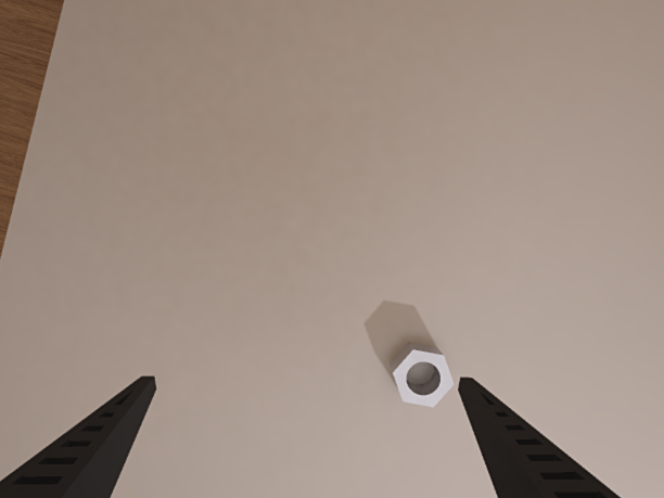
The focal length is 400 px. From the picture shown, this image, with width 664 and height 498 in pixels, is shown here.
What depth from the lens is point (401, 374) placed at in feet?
0.928

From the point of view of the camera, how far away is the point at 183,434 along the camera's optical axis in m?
0.310

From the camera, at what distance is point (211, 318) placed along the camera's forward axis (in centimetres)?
30.5

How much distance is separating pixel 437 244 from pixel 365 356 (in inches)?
3.99

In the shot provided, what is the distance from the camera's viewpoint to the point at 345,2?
292 millimetres

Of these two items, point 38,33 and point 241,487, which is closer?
point 241,487

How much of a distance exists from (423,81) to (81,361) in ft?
1.105

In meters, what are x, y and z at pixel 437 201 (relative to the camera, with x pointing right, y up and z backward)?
(0.079, 0.036, -0.297)

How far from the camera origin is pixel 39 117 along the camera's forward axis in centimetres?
30.2

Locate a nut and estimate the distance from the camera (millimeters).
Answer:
(429, 387), 293 millimeters

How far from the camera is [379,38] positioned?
293mm

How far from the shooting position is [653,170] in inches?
11.50

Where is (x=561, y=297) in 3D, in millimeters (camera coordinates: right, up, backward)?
(173, -37, -298)

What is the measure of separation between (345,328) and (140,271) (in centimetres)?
16.3

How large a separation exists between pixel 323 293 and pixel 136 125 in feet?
0.622

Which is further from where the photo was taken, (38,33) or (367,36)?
(38,33)

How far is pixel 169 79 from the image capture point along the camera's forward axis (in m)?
0.298
